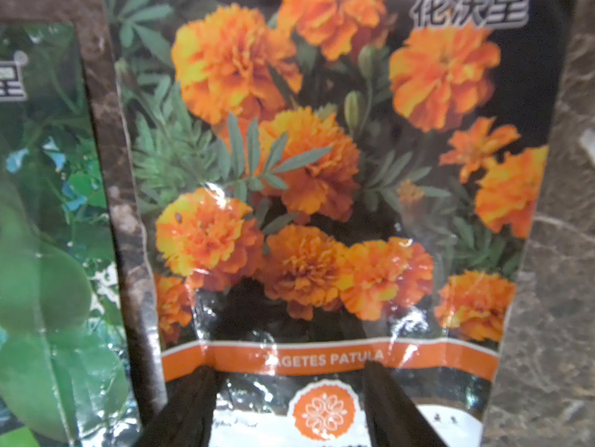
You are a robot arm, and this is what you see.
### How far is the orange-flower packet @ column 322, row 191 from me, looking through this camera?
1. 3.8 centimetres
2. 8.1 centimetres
2

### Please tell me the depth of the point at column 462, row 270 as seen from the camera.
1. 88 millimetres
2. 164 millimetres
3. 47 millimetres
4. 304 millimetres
1

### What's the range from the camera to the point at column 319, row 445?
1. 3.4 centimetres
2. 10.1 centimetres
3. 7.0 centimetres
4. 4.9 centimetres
2

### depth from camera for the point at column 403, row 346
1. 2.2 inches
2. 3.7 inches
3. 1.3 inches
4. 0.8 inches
2

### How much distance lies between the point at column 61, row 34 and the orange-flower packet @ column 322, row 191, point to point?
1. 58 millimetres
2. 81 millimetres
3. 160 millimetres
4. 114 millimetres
2

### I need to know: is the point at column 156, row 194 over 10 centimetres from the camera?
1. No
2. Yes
1

